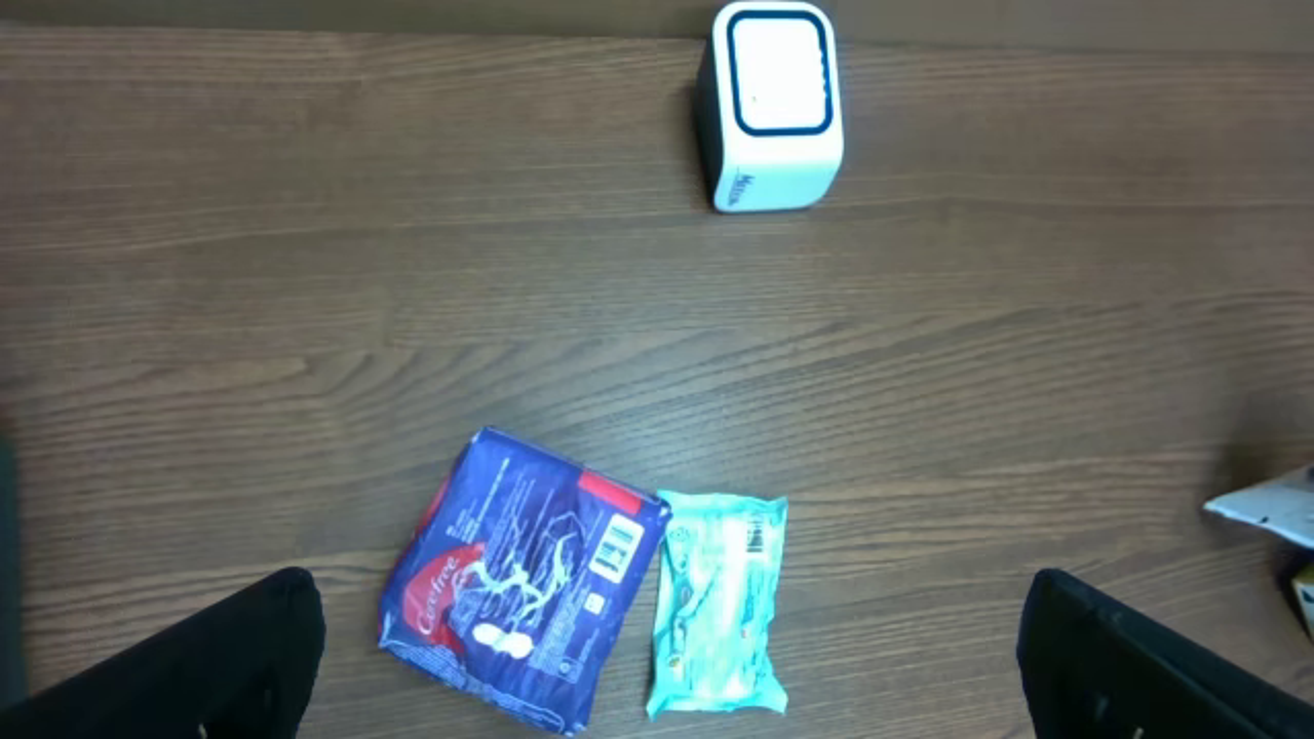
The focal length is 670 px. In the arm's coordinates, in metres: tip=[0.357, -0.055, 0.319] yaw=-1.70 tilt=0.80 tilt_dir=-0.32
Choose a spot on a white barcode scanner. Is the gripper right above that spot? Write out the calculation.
White barcode scanner: at (768, 120)
Going straight down, the gripper lands at: (558, 599)
Offset right in the picture ≈ 0.123 m
Offset up in the picture ≈ 0.307 m
Picture right, in the arm's axes = (cos(yaw), sin(yaw)) = (cos(-1.70), sin(-1.70)) = (-0.129, -0.992)
Picture up, in the arm's axes = (-sin(yaw), cos(yaw)) = (0.992, -0.129)
Move = offset right · picture right + offset up · picture up = 0.123 · (-0.129, -0.992) + 0.307 · (0.992, -0.129) = (0.289, -0.162) m
Goal = tip + move = (0.357, -0.055) + (0.289, -0.162) = (0.646, -0.217) m
Distance to move = √(0.289² + (-0.162)²) = 0.331 m
Lined up (within 0.02 m)? 0.331 ≥ 0.02, so no
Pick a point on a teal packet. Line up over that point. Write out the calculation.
Teal packet: at (723, 547)
Going straight down, the gripper lands at: (558, 599)
Offset right in the picture ≈ 0.099 m
Offset up in the picture ≈ 0.031 m
Picture right, in the arm's axes = (cos(yaw), sin(yaw)) = (cos(-1.70), sin(-1.70)) = (-0.129, -0.992)
Picture up, in the arm's axes = (-sin(yaw), cos(yaw)) = (0.992, -0.129)
Move = offset right · picture right + offset up · picture up = 0.099 · (-0.129, -0.992) + 0.031 · (0.992, -0.129) = (0.018, -0.102) m
Goal = tip + move = (0.357, -0.055) + (0.018, -0.102) = (0.375, -0.157) m
Distance to move = √(0.018² + (-0.102)²) = 0.104 m
Lined up before moving (within 0.02 m)? 0.104 ≥ 0.02, so no
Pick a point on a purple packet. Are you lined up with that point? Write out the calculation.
Purple packet: at (522, 565)
Going straight down, the gripper lands at: (558, 599)
Offset right in the picture ≈ -0.019 m
Offset up in the picture ≈ 0.017 m
Picture right, in the arm's axes = (cos(yaw), sin(yaw)) = (cos(-1.70), sin(-1.70)) = (-0.129, -0.992)
Picture up, in the arm's axes = (-sin(yaw), cos(yaw)) = (0.992, -0.129)
Move = offset right · picture right + offset up · picture up = -0.019 · (-0.129, -0.992) + 0.017 · (0.992, -0.129) = (0.019, 0.017) m
Goal = tip + move = (0.357, -0.055) + (0.019, 0.017) = (0.376, -0.038) m
Distance to move = √(0.019² + 0.017²) = 0.025 m
Lined up (within 0.02 m)? 0.025 ≥ 0.02, so no
